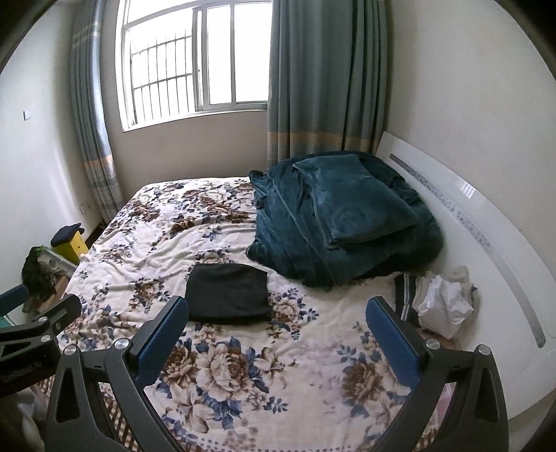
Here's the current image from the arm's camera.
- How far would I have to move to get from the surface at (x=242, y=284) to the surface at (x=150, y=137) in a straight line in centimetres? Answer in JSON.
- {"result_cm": 159.6}
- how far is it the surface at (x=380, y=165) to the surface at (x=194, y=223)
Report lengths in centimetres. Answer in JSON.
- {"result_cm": 108.2}
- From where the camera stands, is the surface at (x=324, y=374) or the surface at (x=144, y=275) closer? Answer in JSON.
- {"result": "surface at (x=324, y=374)"}
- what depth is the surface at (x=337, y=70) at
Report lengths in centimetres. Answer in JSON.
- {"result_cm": 112.0}
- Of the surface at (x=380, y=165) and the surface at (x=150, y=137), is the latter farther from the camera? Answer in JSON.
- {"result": true}
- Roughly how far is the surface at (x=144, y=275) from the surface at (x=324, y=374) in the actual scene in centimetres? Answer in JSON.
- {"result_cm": 80.1}
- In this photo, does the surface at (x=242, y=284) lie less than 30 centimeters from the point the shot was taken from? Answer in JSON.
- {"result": false}
